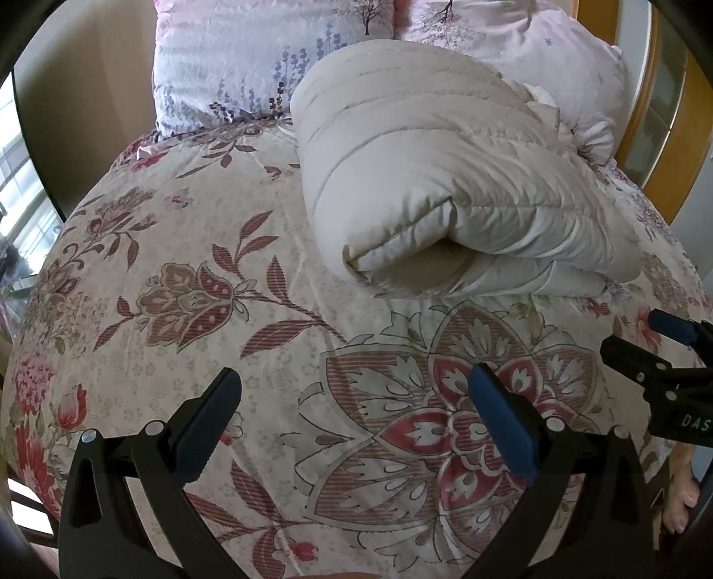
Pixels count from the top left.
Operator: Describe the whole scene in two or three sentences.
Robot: A bed is covered with a cream bedspread printed with red and brown flowers and leaves. A thick cream quilted item lies folded on it, in front of pale patterned pillows. Dark gripper fingers with blue-grey pads reach in from the bottom of the view.
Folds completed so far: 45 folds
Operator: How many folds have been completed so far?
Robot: 45 folds
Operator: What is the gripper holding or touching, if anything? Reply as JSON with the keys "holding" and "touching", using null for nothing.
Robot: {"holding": null, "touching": null}
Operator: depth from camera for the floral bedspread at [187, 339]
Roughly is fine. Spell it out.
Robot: fourteen centimetres
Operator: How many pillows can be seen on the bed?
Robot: Two pillows
